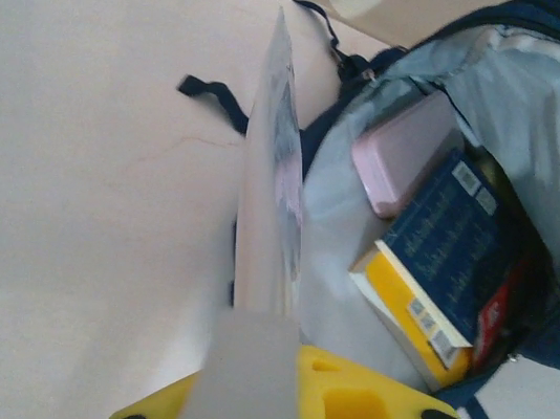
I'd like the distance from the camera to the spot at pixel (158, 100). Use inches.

around 15.3 inches

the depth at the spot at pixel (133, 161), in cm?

around 34.6 centimetres

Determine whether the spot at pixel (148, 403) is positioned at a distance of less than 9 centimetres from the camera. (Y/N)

Y

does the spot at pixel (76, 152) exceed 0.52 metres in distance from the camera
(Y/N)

N

